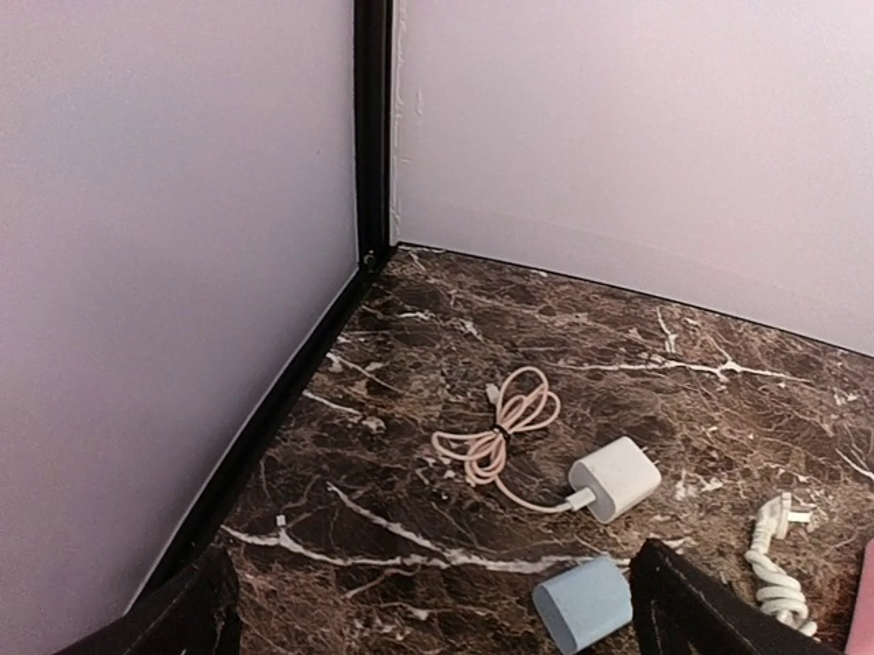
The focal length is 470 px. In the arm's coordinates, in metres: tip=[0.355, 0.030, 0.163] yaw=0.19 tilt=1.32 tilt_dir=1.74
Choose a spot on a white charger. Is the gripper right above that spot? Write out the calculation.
White charger: pixel (622, 478)
Going straight down, the gripper lands: below the picture
Offset right in the picture: about 0.122 m
Offset up in the picture: about 0.106 m
Picture right, in the arm's axes = (cos(yaw), sin(yaw)) = (cos(0.19), sin(0.19)) = (0.982, 0.189)
Picture up, in the arm's axes = (-sin(yaw), cos(yaw)) = (-0.189, 0.982)
Move = offset right * picture right + offset up * picture up = 0.122 * (0.982, 0.189) + 0.106 * (-0.189, 0.982) = (0.100, 0.127) m
Target = tip + move = (0.355, 0.030) + (0.100, 0.127) = (0.455, 0.157) m
Distance to move = sqrt(0.100^2 + 0.127^2) = 0.162 m
Lined up (within 0.02 m)? 0.162 >= 0.02, so no
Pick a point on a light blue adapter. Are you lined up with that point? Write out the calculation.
Light blue adapter: pixel (585, 605)
Going straight down, the gripper lands: below the picture
Offset right in the picture: about 0.083 m
Offset up in the picture: about 0.030 m
Picture right, in the arm's axes = (cos(yaw), sin(yaw)) = (cos(0.19), sin(0.19)) = (0.982, 0.189)
Picture up, in the arm's axes = (-sin(yaw), cos(yaw)) = (-0.189, 0.982)
Move = offset right * picture right + offset up * picture up = 0.083 * (0.982, 0.189) + 0.030 * (-0.189, 0.982) = (0.076, 0.045) m
Target = tip + move = (0.355, 0.030) + (0.076, 0.045) = (0.431, 0.075) m
Distance to move = sqrt(0.076^2 + 0.045^2) = 0.088 m
Lined up (within 0.02 m)? 0.088 >= 0.02, so no
